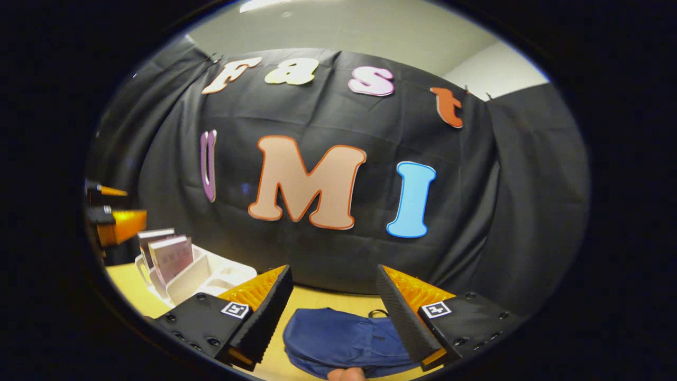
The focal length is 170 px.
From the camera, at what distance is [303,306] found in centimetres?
47.2

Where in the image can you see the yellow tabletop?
(132, 286)

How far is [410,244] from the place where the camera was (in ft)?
1.85

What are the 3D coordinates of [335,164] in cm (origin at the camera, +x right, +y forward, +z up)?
(-1.0, 53.6, 11.3)

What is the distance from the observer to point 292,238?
564 mm

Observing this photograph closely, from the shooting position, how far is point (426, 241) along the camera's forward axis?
564 mm

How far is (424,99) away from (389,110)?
21.1cm

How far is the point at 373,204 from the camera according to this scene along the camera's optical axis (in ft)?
1.82

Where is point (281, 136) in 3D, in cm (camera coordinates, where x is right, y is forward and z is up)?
(-20.7, 54.8, 24.0)

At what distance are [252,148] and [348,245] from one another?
1.754ft

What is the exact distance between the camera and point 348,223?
55.3 cm

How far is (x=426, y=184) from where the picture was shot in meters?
0.56

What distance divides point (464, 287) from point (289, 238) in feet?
3.04

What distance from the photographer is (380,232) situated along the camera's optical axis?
1.833 feet

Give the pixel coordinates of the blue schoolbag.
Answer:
(344, 338)

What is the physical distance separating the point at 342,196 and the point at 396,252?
309 mm
